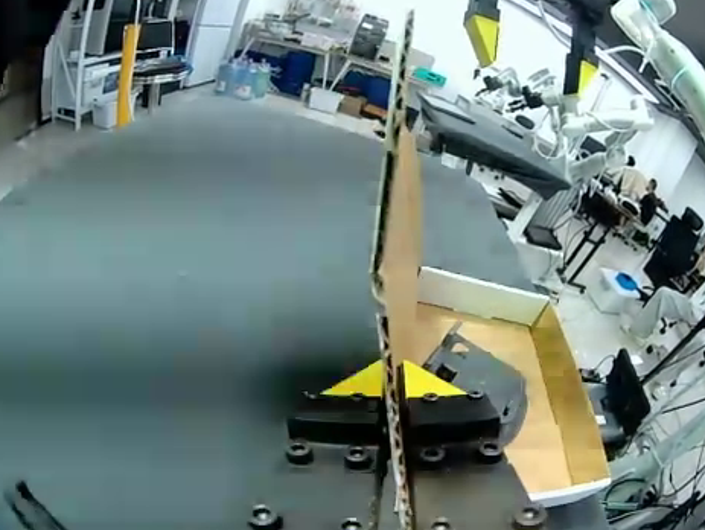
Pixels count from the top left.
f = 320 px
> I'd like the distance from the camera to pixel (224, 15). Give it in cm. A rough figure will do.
approx. 294cm
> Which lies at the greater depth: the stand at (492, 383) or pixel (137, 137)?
pixel (137, 137)
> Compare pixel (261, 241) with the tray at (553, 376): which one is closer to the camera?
the tray at (553, 376)
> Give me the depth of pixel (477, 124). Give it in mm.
approx. 1501mm
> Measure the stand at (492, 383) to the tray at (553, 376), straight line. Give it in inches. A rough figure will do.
approx. 3in
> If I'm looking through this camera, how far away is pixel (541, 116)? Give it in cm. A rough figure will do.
approx. 328cm
